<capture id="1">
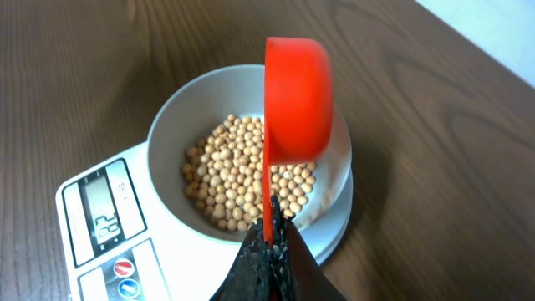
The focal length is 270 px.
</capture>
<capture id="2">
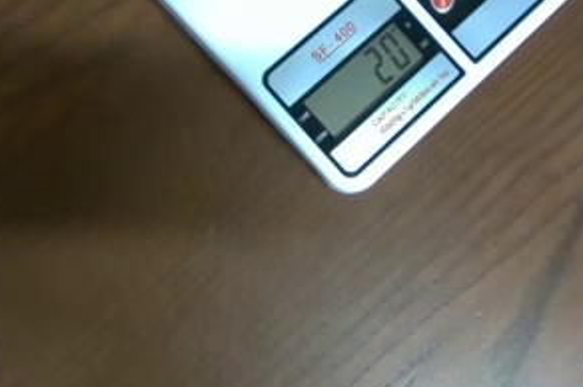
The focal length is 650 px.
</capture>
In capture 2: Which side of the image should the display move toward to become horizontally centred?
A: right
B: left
B
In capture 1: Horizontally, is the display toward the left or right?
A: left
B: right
A
